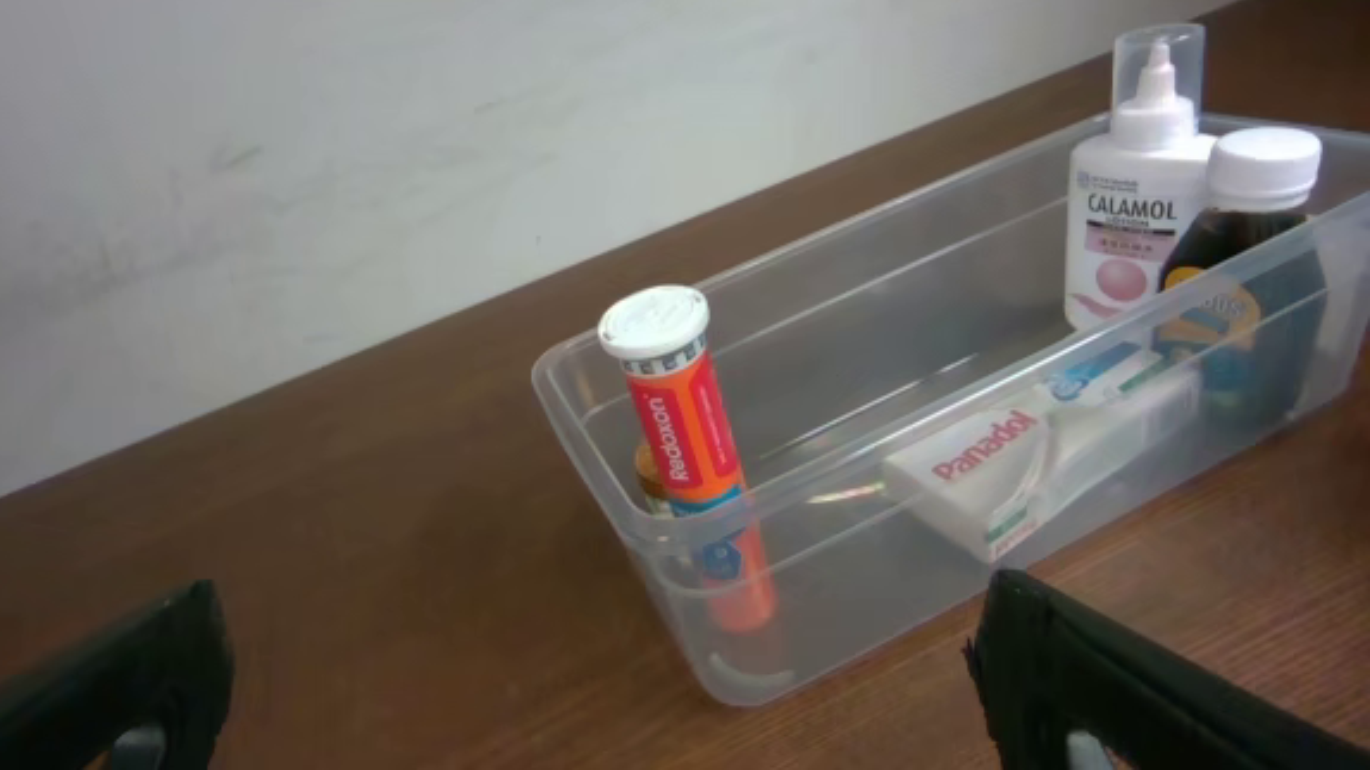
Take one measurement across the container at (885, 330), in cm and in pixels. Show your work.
True span ≈ 15.6 cm
Edge pixels: (916, 190), (1086, 531)
Apparent span = √((1086 − 916)² + (531 − 190)²) = 381 px
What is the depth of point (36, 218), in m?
0.513
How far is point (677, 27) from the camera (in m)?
0.601
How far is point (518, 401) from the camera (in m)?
0.485
